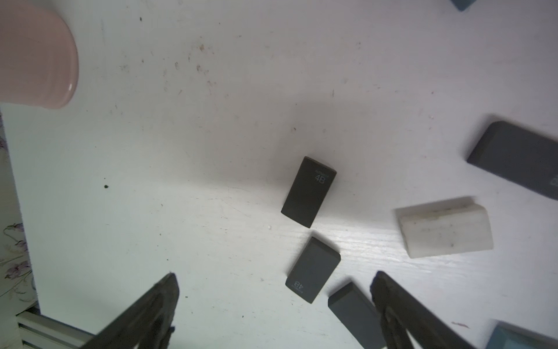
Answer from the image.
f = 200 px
the off-white eraser @ (448, 231) from gripper fingertips = 11 centimeters
left-right and up-down from the gripper's centerline to the black eraser @ (349, 304) = right: 5 centimeters; down: 6 centimeters
vertical aim offset for the pink cup, gripper frame = up: 7 centimeters
the pink cup lateral position vs fingertips = left: 22 centimeters
sideways offset of the dark eraser @ (318, 261) from fingertips = right: 3 centimeters
